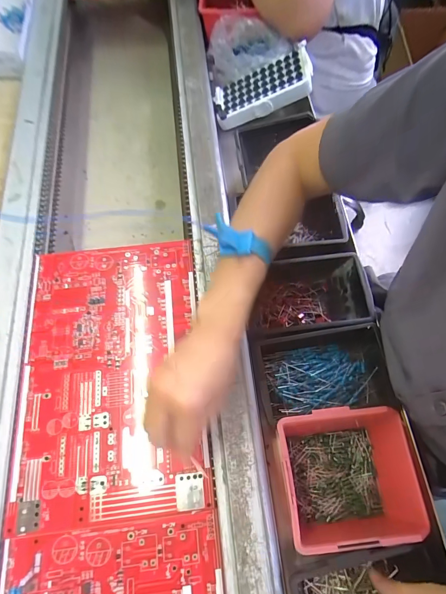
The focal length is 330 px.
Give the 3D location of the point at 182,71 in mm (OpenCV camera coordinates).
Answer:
(-63, -357, 600)

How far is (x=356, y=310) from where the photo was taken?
414mm

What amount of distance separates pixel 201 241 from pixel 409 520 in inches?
15.24

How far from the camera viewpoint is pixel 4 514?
0.302 m

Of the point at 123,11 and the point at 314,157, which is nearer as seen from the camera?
the point at 314,157

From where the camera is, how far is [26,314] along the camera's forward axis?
1.312ft

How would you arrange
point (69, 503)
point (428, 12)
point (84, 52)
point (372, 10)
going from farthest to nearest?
1. point (428, 12)
2. point (84, 52)
3. point (372, 10)
4. point (69, 503)

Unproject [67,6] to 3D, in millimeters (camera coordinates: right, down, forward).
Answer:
(-314, -580, 789)

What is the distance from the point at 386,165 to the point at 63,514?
41.9cm

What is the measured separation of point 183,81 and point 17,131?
0.870 feet

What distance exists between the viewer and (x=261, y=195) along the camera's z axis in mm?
360

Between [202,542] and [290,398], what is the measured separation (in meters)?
0.166

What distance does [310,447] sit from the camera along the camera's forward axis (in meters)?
0.351

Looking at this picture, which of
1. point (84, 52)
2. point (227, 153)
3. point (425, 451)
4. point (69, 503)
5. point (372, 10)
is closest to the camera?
point (69, 503)

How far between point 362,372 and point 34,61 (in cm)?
73.4

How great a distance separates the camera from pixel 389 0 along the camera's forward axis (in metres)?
0.750

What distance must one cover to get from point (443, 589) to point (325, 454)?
145 mm

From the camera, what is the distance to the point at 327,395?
14.12 inches

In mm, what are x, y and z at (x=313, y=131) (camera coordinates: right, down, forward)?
(89, -156, 345)

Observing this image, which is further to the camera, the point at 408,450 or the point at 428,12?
the point at 428,12

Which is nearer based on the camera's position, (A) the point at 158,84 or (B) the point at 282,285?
(B) the point at 282,285

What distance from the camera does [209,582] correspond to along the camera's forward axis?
26.6 centimetres

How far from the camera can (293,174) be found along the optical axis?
0.343m
